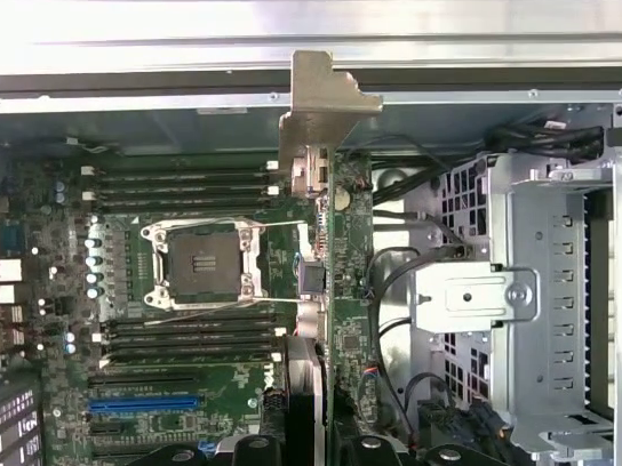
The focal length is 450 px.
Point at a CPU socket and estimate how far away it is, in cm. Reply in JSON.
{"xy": [204, 258], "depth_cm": 37.5}
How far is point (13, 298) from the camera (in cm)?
34.4
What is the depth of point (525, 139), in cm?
29.8
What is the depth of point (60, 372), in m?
0.38
